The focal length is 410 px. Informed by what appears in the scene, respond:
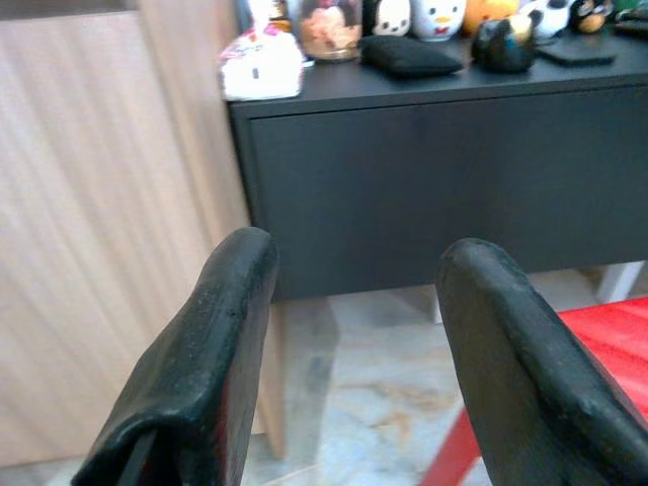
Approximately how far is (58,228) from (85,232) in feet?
0.083

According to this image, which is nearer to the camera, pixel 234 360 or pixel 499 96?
pixel 234 360

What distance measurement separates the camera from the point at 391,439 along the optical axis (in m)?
0.758

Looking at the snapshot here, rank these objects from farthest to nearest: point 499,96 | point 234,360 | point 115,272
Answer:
point 499,96, point 115,272, point 234,360

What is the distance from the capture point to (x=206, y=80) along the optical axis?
458 millimetres

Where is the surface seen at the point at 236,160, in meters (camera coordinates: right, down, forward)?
(-0.122, -0.111, 0.577)

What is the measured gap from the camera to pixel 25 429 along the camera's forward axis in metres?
0.616

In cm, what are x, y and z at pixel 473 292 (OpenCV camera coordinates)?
(3.1, 1.1, 8.4)

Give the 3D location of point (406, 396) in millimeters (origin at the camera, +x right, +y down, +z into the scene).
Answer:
(167, 315, 828)

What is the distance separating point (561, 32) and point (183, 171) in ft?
2.496

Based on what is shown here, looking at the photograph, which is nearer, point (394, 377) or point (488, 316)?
point (488, 316)

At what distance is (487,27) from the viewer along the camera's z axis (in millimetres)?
619

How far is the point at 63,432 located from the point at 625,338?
0.744 meters

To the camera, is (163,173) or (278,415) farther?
(278,415)

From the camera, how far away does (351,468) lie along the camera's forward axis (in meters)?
0.722

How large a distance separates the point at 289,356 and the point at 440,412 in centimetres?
33.9

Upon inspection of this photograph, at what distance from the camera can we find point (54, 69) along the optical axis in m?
0.326

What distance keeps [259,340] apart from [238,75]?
498 millimetres

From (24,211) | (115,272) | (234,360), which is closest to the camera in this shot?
(234,360)

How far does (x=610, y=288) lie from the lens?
94.6 centimetres

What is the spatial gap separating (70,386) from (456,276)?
0.634 m

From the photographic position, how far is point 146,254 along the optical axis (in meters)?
0.442

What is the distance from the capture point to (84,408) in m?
0.599
